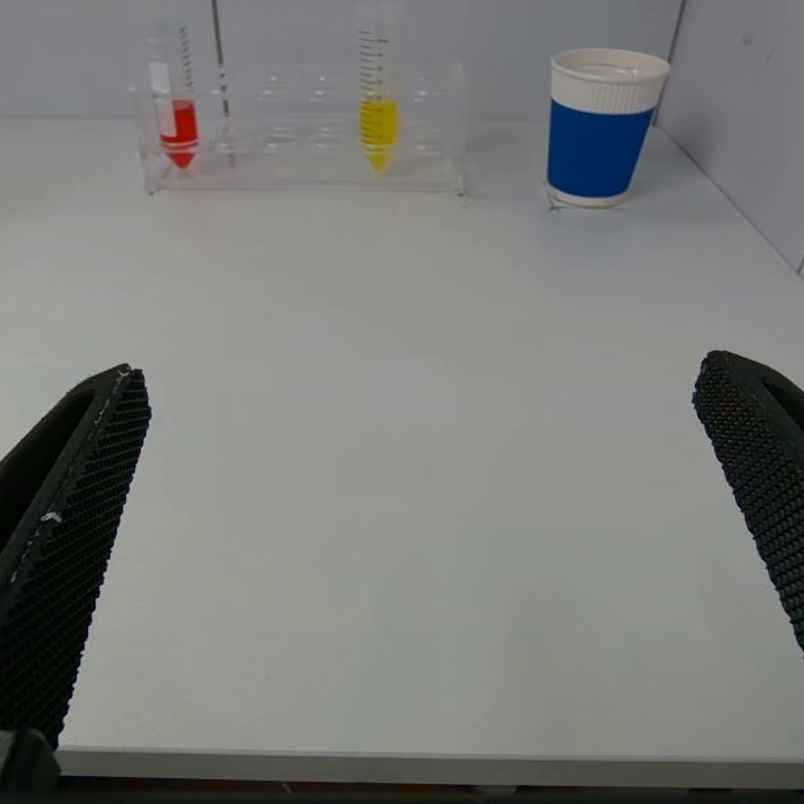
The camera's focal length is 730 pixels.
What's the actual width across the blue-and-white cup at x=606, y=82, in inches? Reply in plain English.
Close to 2.5 inches.
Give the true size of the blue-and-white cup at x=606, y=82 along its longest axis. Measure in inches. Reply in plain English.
Estimated 4.3 inches.
